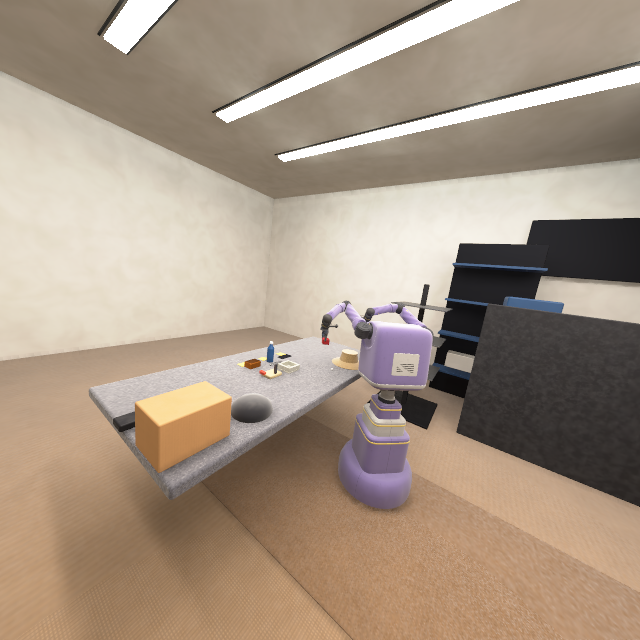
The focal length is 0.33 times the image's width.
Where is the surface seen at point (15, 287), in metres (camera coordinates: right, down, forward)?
(-3.927, -0.419, 3.062)

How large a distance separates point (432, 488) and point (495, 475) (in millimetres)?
722

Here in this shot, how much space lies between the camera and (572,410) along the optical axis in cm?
216.4

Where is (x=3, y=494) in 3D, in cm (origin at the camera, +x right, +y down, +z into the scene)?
(-196.9, 108.6, 147.7)

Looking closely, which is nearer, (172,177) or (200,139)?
(200,139)

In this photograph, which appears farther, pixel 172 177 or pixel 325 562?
pixel 172 177

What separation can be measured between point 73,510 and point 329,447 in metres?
1.765

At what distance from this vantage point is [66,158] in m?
3.196

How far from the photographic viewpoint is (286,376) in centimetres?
182.6

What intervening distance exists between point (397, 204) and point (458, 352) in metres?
2.857

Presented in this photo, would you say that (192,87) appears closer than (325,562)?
No

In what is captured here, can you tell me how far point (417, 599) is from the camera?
47.69 inches

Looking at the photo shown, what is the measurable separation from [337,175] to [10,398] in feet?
17.056

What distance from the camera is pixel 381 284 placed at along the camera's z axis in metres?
4.733

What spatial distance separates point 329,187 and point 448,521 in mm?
5332

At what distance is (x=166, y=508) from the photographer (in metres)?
1.513

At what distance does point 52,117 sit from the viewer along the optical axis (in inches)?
119.49

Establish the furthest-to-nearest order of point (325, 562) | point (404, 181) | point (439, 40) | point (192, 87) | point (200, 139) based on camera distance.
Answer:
point (404, 181), point (200, 139), point (192, 87), point (439, 40), point (325, 562)

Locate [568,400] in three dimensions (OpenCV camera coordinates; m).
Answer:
(2.275, 0.737, 2.174)

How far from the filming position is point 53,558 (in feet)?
3.954

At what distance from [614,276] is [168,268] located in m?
6.705

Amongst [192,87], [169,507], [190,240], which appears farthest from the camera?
[190,240]

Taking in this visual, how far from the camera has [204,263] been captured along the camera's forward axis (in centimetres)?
501.4
